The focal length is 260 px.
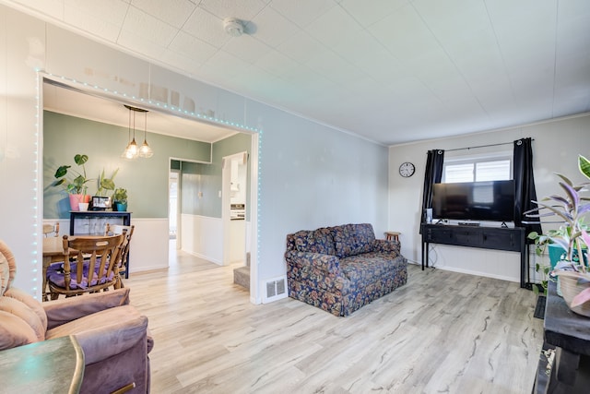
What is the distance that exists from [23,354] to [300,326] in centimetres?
223

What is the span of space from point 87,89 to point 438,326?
391cm

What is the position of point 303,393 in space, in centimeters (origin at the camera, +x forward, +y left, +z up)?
(176, -6, -132)

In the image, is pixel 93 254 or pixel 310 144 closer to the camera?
pixel 93 254

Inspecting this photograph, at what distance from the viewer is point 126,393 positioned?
53.7 inches

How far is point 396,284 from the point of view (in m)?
3.84

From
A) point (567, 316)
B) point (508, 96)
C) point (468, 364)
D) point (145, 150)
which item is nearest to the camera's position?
point (567, 316)

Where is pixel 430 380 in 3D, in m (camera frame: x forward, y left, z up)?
(1.91, -0.99, -1.34)

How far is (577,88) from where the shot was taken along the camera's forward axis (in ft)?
9.36

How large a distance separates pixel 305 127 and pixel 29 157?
9.80 feet

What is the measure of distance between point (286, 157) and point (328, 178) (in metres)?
0.98

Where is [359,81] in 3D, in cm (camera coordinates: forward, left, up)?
(277, -68, 122)

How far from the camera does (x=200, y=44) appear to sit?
2.16 metres

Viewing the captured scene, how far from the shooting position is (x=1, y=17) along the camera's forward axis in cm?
174

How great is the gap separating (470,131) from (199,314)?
202 inches

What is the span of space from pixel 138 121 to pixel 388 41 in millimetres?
4019

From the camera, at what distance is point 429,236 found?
4.85 metres

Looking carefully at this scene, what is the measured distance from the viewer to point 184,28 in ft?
6.38

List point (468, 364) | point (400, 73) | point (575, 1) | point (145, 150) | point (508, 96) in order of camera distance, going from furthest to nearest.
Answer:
point (145, 150) > point (508, 96) > point (400, 73) > point (468, 364) > point (575, 1)

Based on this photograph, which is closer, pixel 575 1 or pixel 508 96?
pixel 575 1

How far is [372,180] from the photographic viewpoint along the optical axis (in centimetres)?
534

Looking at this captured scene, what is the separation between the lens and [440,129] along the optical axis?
177 inches

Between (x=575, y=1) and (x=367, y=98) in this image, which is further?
(x=367, y=98)
